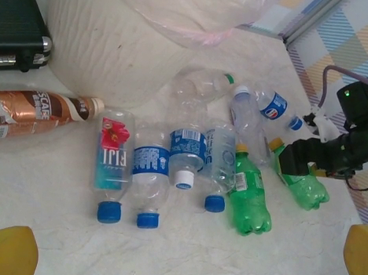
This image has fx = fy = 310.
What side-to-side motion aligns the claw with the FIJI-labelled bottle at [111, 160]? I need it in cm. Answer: left: 10.3 centimetres
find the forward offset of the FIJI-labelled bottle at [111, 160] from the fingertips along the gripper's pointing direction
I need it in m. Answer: about 0.288 metres
